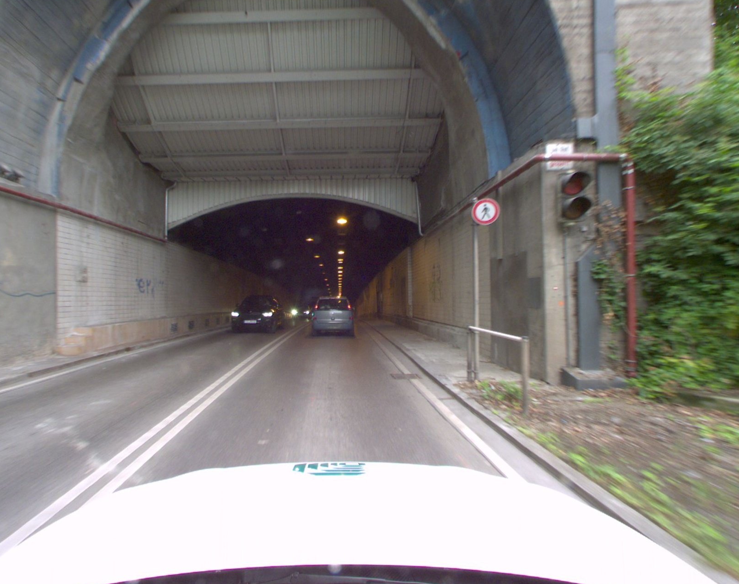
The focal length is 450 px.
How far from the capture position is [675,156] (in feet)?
22.9

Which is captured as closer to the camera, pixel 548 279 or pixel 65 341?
pixel 548 279

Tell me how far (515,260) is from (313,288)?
209ft

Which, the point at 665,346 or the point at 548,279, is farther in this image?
the point at 548,279

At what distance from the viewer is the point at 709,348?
658 centimetres

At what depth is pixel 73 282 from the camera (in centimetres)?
1057

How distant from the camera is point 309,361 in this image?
1025 centimetres

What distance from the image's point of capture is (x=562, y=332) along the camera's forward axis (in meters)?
7.49

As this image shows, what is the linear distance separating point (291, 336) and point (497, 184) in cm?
1050

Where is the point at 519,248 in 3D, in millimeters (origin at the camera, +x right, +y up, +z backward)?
(2638, 773, -8422)

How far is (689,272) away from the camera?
688cm

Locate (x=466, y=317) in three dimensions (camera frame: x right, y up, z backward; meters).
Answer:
(2.39, -0.64, -11.90)

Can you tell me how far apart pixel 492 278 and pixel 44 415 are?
27.4ft

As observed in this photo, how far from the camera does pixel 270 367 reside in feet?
31.3

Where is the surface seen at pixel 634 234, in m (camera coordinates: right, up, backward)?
(4.16, 0.91, -7.66)

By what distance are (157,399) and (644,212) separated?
314 inches

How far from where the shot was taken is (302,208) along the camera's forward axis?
18817 millimetres

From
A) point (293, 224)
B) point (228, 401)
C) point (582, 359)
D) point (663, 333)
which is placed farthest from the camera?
point (293, 224)

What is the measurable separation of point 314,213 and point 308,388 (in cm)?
1393

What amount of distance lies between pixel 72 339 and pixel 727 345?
1254 cm

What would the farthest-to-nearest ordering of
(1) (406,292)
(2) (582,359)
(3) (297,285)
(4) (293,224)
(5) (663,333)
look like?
(3) (297,285)
(4) (293,224)
(1) (406,292)
(2) (582,359)
(5) (663,333)

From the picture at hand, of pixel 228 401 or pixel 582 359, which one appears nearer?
pixel 228 401

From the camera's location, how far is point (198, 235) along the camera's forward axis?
19086mm
